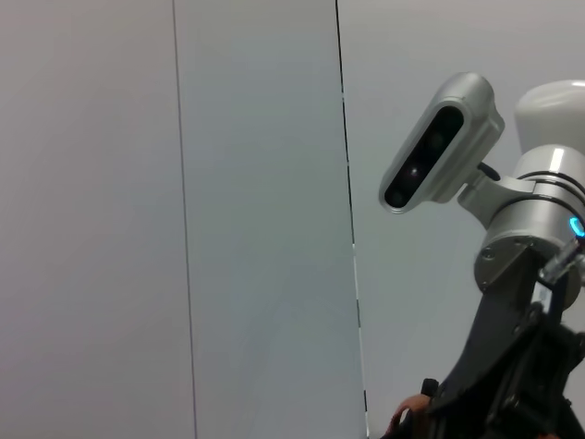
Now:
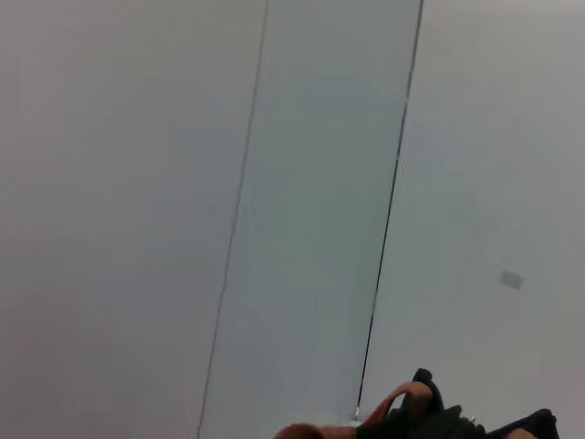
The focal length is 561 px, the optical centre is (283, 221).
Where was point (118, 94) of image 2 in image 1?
[36, 179]
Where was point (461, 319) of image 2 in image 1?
[446, 314]
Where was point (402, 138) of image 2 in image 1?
[347, 150]
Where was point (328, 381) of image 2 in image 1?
[330, 409]
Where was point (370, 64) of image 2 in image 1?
[296, 87]
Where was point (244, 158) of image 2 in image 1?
[187, 209]
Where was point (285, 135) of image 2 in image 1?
[224, 176]
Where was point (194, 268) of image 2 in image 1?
[159, 333]
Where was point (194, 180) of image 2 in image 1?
[139, 244]
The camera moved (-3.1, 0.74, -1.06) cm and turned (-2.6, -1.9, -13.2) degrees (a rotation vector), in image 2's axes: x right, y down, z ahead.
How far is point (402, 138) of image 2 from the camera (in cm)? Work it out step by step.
In image 1: (347, 150)
Lens distortion: small
With the camera's turn undone = (347, 150) rotated by (2.6, 1.9, 13.2) degrees = (384, 143)
Disparity in x = 384 - 402 = -18 px
Pixels from centre = 384 - 283 = 101 px
Depth = (focal length * move right - pixels from centre * move ahead) / disparity = (561 * (-3.1) - 101 * (-1.06)) / (-18) = (-1739.1 - (-107.06)) / (-18) = -1632.04 / (-18) = 90.7 cm
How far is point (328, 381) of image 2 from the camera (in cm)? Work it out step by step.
In image 1: (330, 409)
Lens distortion: small
With the camera's turn undone = (330, 409) rotated by (2.6, 1.9, 13.2) degrees = (307, 389)
Disparity in x = 307 - 328 = -21 px
Pixels from centre = 307 - 283 = 24 px
Depth = (focal length * move right - pixels from centre * move ahead) / disparity = (561 * (-3.1) - 24 * (-1.06)) / (-21) = (-1739.1 - (-25.44)) / (-21) = -1713.66 / (-21) = 81.6 cm
